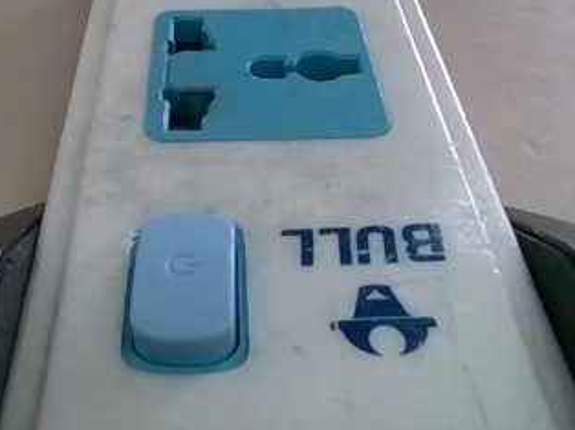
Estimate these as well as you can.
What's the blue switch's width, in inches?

0.5 inches.

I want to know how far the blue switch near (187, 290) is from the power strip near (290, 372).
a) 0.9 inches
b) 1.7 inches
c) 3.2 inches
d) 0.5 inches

d

